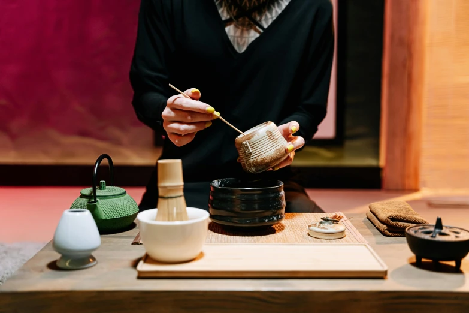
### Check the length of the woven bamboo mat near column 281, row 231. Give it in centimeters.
Somewhere around 39.5 centimeters.

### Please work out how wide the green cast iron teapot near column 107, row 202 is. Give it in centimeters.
It's about 12.7 centimeters across.

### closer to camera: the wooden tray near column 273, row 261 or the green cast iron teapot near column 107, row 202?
Pretty sure it's the wooden tray.

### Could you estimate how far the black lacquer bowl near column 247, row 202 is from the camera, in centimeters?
About 120.6 centimeters from the camera.

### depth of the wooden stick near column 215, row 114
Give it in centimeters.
The camera is 130.7 centimeters from the wooden stick near column 215, row 114.

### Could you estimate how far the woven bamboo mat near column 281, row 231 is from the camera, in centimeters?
It's about 125.9 centimeters away.

